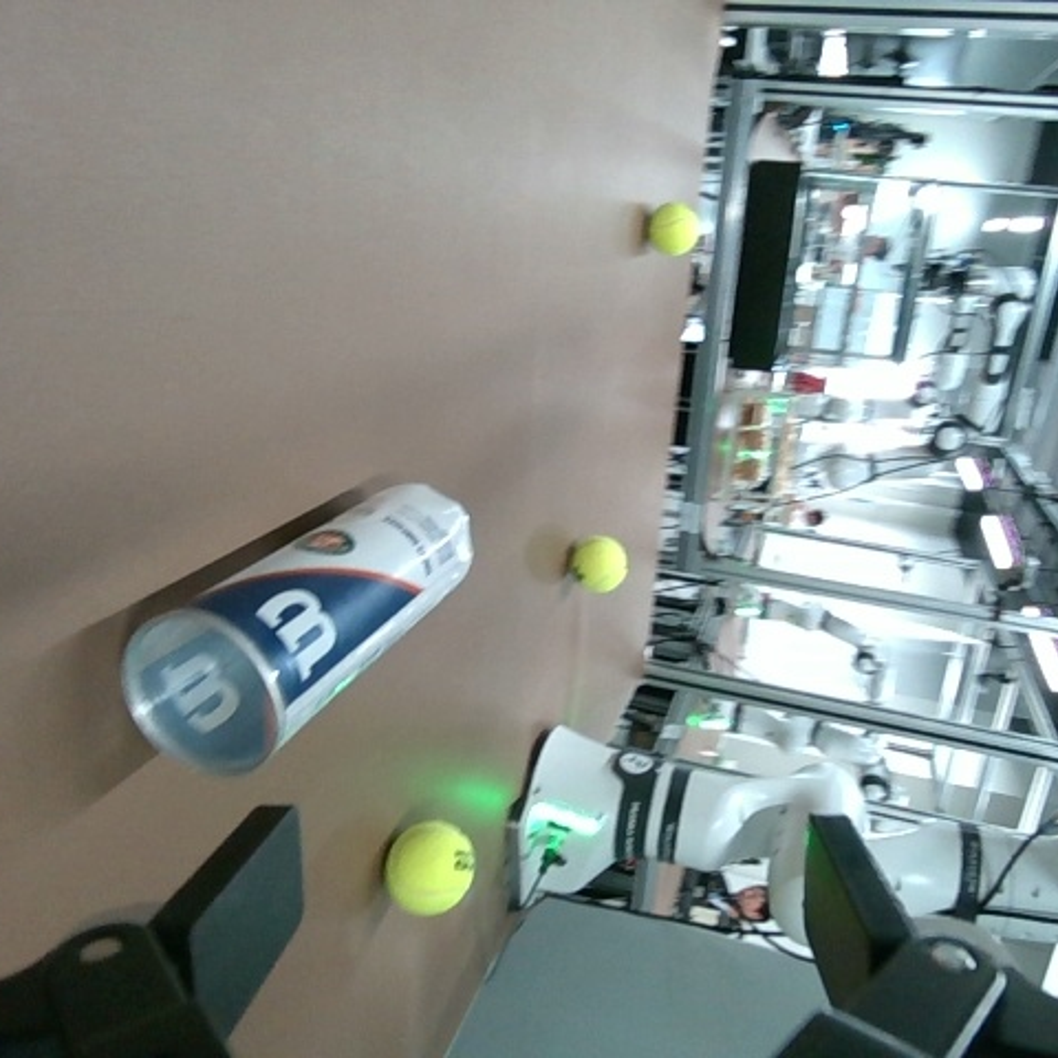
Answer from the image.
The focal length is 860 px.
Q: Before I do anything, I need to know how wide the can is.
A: 7.0 centimeters
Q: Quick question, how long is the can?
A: 20.3 centimeters
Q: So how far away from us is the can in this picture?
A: 35.2 centimeters
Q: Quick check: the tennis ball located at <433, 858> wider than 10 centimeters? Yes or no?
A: no
